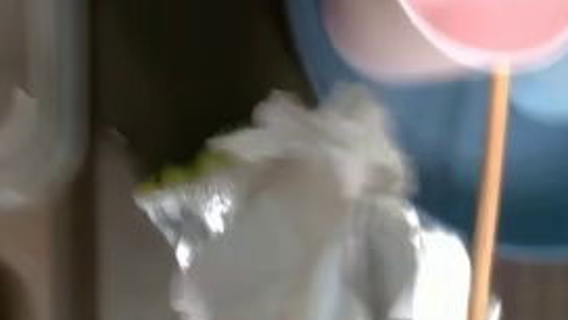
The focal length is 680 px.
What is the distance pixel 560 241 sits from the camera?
247mm

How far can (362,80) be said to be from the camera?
27.0 centimetres

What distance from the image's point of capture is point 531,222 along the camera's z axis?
25.8 centimetres

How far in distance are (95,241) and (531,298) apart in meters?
0.186

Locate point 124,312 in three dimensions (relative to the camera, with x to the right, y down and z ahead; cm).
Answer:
(-5.8, 5.6, 24.7)

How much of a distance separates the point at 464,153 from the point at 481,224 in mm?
62

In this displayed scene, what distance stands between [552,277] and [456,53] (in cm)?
14.9

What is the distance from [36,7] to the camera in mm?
248

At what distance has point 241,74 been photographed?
0.264 m

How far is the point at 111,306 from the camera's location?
0.807ft

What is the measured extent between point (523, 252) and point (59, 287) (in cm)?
16.6

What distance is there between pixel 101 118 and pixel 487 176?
5.46 inches

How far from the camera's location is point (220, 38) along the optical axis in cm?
26.3

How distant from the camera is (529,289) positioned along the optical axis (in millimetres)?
292

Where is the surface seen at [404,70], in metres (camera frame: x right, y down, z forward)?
(0.042, -0.031, 0.240)

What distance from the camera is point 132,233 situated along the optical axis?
250 mm

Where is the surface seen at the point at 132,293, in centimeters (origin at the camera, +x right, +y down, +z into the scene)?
(-5.5, 4.9, 24.8)
